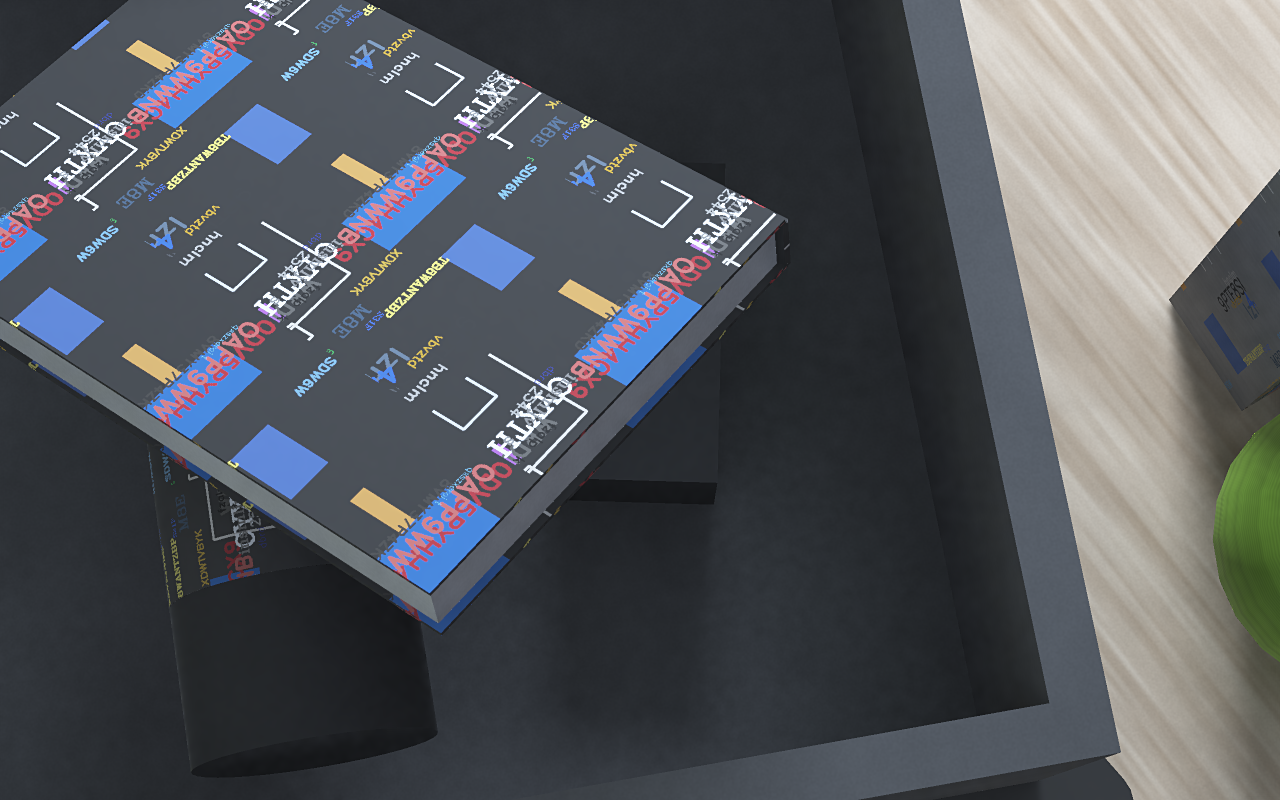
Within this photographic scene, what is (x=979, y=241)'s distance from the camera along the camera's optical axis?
0.589m

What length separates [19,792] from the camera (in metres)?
0.680

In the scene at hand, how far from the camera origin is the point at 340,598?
1.949 ft

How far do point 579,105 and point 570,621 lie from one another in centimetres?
14.7

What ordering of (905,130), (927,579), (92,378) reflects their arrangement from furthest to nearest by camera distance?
(927,579) → (905,130) → (92,378)

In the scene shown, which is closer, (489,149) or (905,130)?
(489,149)

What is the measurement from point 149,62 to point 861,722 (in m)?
0.257

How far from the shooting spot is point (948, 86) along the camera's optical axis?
1.957 ft

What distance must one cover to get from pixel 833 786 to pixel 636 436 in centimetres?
13.3

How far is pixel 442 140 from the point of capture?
0.582 metres

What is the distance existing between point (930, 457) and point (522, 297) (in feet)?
0.574

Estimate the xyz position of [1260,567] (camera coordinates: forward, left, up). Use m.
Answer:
(0.639, -0.157, -0.042)

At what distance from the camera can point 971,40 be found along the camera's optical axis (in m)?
0.726

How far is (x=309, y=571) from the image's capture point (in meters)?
0.593

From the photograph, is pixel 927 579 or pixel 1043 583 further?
pixel 927 579

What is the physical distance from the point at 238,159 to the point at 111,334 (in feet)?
0.183

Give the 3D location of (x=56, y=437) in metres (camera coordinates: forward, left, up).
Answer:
(0.699, 0.162, -0.010)

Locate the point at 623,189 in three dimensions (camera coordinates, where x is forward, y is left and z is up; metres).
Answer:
(0.568, 0.004, 0.047)

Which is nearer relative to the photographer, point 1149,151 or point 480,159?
point 480,159

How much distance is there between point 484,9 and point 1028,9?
15.7 centimetres

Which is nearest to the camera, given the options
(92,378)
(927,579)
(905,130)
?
(92,378)

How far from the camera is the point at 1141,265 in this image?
0.712 meters

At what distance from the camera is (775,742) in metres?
0.682
